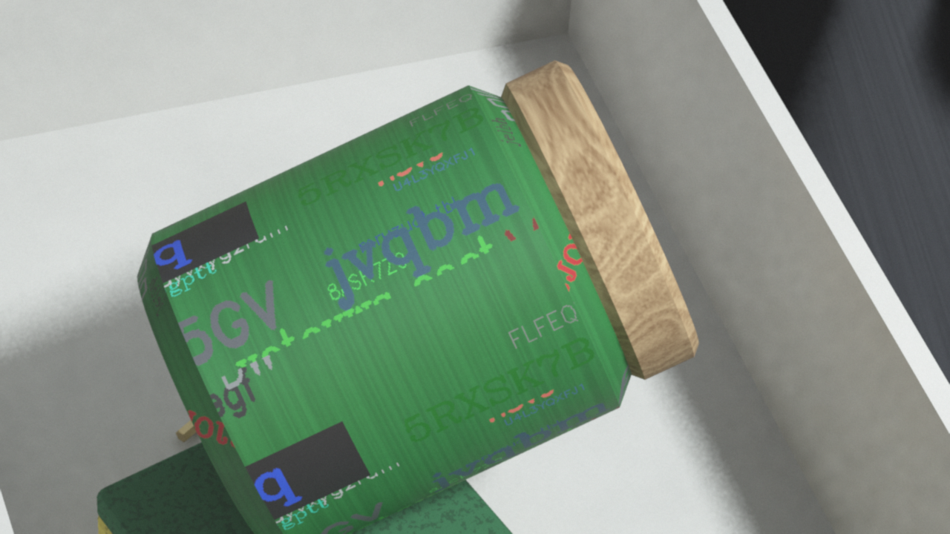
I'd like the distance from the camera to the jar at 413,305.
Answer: 593 millimetres
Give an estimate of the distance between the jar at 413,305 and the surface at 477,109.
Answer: 44 millimetres
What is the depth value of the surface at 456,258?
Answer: 593 millimetres
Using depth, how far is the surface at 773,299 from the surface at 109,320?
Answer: 159 millimetres
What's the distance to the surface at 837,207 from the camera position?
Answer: 676 millimetres
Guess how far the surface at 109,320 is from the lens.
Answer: 738 millimetres
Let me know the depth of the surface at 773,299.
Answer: 713 millimetres
